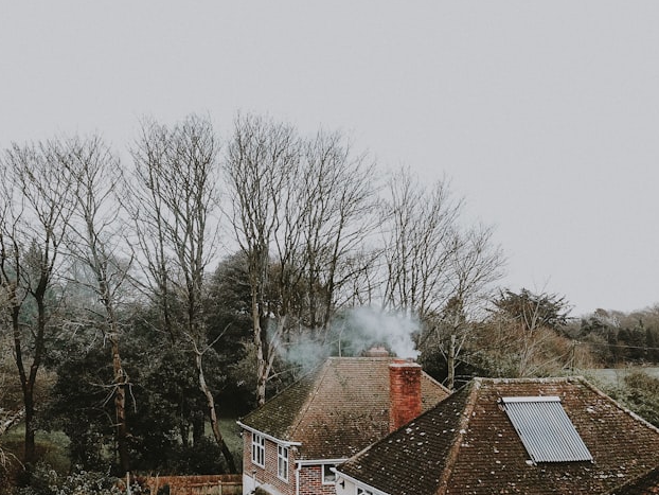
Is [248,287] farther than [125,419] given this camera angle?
Yes

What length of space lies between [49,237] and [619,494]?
79.5 ft

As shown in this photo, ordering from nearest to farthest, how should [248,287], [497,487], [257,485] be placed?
[497,487] < [257,485] < [248,287]

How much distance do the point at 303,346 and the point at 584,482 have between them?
1831 centimetres

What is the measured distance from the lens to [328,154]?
108 feet

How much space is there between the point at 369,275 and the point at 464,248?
5082 mm

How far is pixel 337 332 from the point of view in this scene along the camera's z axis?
35679 mm

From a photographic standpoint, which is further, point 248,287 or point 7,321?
point 248,287

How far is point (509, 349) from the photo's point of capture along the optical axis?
39.9 m

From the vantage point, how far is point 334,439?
23.0 meters

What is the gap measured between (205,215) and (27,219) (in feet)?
23.9

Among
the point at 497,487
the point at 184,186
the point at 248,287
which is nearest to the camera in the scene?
the point at 497,487

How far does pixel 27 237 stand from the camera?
2816 centimetres

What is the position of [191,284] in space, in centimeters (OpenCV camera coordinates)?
(-601, 162, 3048)

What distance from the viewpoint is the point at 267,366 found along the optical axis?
30.7 metres

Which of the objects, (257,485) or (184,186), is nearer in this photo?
(257,485)

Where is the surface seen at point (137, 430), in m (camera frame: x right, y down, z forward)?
(-8.31, 7.92, 30.01)

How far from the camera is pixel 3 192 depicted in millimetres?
27907

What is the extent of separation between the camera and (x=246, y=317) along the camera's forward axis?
37.7 metres

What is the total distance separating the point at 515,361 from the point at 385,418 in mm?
17265

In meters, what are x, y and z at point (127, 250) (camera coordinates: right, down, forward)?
(-9.00, 0.15, 31.20)

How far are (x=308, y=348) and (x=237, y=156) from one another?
30.9 feet

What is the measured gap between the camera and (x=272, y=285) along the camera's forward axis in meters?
34.5
